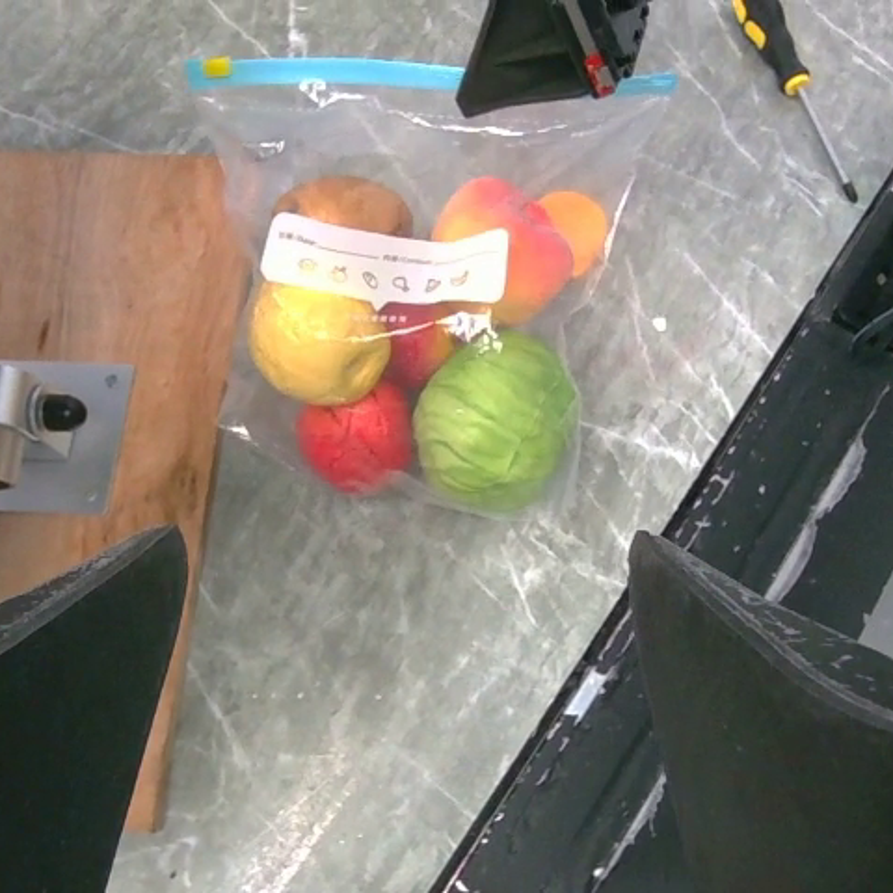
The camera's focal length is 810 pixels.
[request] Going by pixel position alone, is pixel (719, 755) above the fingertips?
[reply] no
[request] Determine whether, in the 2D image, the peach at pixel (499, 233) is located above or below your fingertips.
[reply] above
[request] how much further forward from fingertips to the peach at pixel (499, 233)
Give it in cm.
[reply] 27.4 cm
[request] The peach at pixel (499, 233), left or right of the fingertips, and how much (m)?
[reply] 0.035 m to the right
